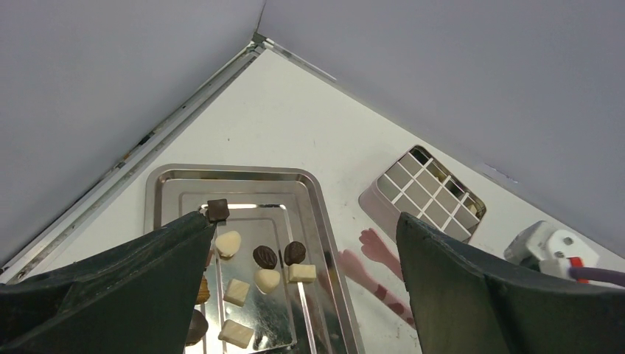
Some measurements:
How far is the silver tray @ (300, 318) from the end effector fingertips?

12.1 inches

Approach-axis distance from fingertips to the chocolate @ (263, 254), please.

4.4 inches

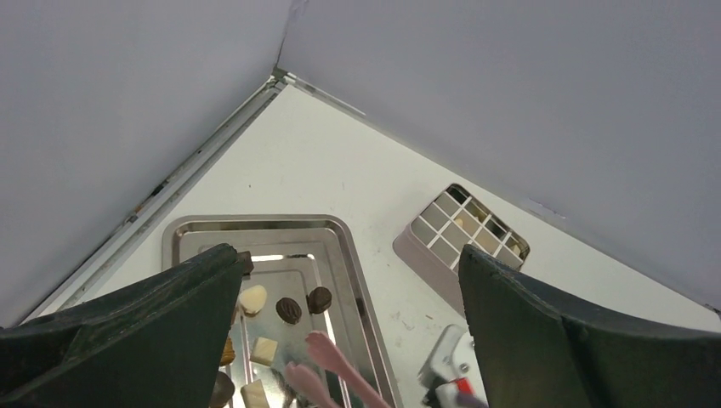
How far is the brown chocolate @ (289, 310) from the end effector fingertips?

13.2 inches

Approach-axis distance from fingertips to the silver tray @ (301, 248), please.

8.3 inches

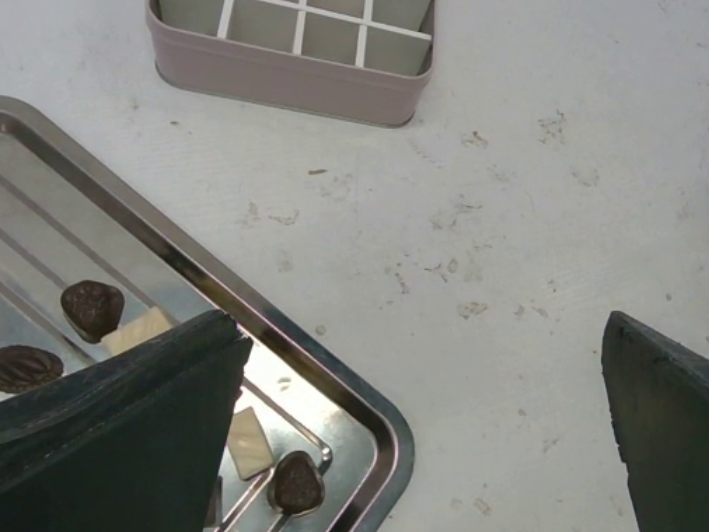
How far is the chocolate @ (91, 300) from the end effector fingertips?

10.1 inches

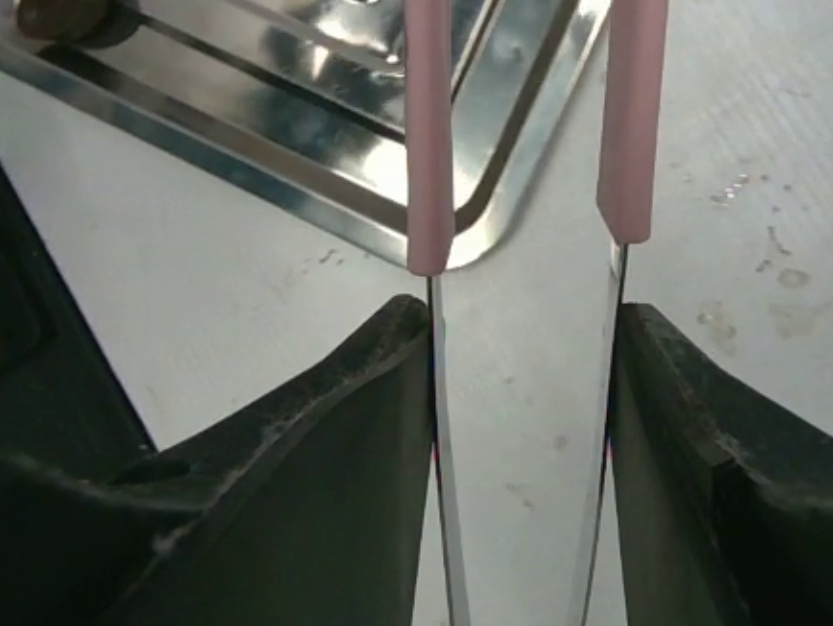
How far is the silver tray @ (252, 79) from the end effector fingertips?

9.0 inches

